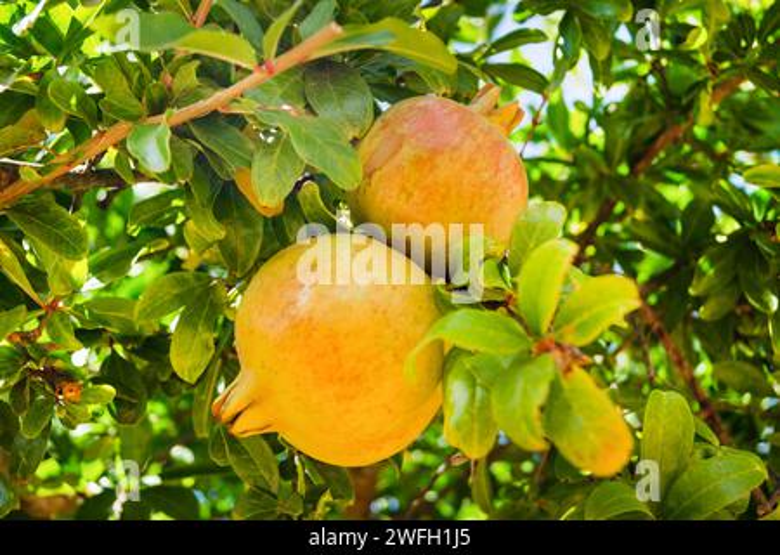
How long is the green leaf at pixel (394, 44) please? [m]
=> ~0.050 metres
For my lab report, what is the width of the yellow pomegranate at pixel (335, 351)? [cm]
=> ~8.7 centimetres
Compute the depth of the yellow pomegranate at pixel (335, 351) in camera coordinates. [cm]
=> ~60.6 centimetres
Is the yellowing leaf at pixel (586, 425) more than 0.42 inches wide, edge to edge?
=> yes
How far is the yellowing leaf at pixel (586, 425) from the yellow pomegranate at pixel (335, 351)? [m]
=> ~0.110 metres
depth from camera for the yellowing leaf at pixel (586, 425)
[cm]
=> ~54.2 centimetres
